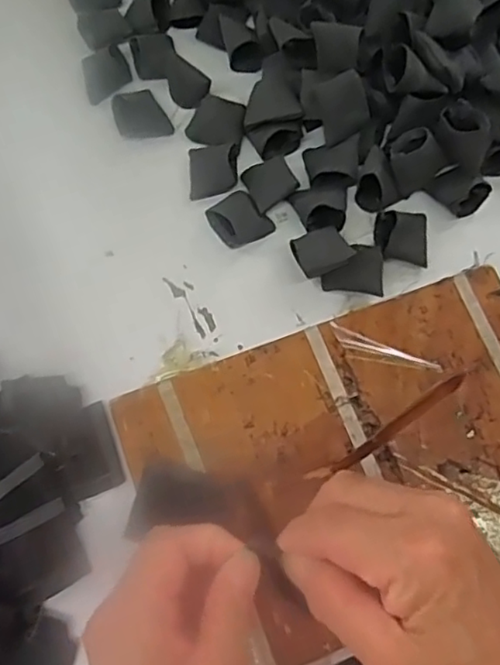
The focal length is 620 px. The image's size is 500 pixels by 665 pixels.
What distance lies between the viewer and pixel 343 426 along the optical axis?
395 millimetres

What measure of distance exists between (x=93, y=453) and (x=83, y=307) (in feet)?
0.33

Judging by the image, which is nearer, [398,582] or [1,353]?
[398,582]

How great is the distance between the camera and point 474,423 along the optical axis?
0.40m

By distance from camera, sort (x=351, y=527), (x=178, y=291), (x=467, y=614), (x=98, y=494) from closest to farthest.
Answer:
(x=467, y=614) → (x=351, y=527) → (x=98, y=494) → (x=178, y=291)

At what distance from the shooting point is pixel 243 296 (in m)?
0.43

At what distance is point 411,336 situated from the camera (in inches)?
16.24

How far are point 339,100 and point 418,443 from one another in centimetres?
23.8

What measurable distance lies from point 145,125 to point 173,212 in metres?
0.08

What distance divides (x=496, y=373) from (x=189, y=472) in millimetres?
207

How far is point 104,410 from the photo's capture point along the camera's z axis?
15.66 inches

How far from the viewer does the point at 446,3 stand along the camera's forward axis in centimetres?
42.5

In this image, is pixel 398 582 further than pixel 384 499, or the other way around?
pixel 384 499

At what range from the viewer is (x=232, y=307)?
430mm

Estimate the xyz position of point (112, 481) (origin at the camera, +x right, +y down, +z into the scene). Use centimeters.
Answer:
(-8.6, 9.2, 39.0)

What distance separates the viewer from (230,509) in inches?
14.82

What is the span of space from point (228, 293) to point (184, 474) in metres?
0.13

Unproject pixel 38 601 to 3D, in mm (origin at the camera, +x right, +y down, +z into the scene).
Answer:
(-121, 153, 362)

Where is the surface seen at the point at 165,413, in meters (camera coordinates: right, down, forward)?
(-0.053, 0.051, 0.393)

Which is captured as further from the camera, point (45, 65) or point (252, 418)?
point (45, 65)

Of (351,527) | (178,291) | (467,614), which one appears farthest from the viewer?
(178,291)

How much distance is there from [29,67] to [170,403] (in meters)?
0.34

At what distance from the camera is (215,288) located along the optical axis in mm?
433
